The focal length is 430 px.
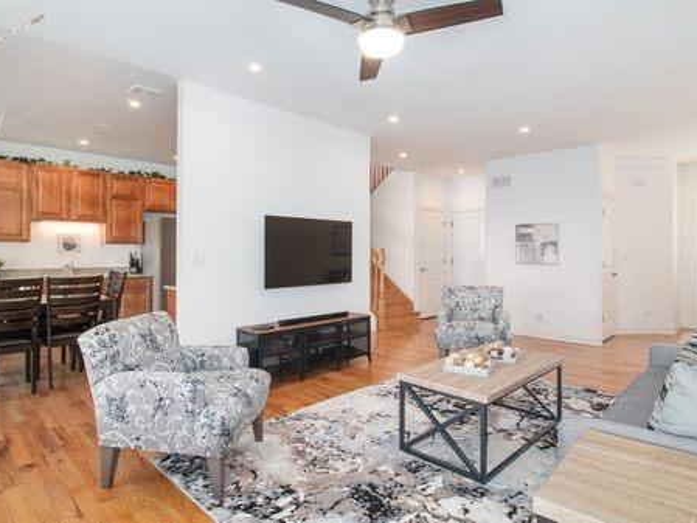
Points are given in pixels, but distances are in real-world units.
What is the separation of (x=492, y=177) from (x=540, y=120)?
2.13m

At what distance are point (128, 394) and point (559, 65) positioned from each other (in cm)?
390

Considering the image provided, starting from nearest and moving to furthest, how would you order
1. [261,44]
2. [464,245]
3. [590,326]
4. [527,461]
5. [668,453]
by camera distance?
[668,453] < [527,461] < [261,44] < [590,326] < [464,245]

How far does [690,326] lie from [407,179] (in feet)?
17.8

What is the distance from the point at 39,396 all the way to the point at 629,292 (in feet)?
25.6

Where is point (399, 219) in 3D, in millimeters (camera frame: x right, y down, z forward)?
(968, -792, 8056)

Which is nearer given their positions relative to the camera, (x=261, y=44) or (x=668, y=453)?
(x=668, y=453)

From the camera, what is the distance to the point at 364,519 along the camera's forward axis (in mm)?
2028

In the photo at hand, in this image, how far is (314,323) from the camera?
447 cm

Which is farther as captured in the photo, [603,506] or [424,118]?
[424,118]

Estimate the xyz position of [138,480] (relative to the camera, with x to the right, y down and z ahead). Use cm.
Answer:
(-117, 122, 238)

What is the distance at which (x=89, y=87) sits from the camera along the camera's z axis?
156 inches

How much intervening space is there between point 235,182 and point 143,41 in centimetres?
144

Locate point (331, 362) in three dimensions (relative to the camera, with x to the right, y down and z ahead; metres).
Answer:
(-0.18, 1.07, 4.53)

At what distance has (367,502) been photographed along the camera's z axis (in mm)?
2168

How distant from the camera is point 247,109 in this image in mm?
4318

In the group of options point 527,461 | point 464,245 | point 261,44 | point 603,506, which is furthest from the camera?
point 464,245

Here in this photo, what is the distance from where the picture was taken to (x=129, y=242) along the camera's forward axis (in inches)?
263

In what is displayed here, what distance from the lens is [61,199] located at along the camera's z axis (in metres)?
5.95

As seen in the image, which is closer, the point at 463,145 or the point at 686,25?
the point at 686,25

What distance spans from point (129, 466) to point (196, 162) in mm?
2558

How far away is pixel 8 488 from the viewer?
7.53ft

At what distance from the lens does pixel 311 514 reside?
2.06 m
